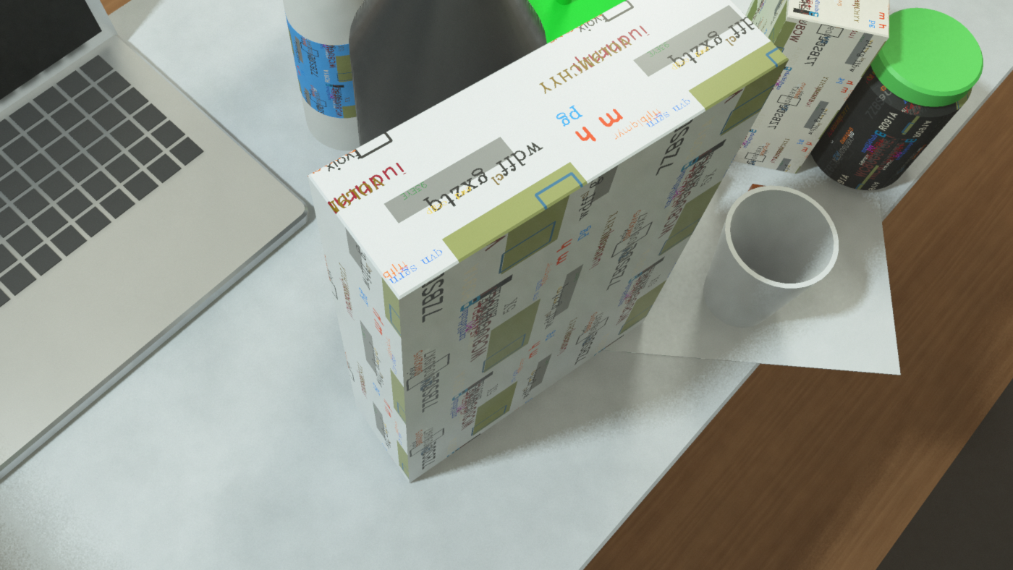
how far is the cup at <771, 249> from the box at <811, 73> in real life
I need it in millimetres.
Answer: 114
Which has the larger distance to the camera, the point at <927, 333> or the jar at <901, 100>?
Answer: point at <927, 333>
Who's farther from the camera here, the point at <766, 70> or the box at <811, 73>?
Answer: box at <811, 73>
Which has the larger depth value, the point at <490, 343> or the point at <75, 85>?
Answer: point at <75, 85>
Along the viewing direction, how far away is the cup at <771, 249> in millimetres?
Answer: 624
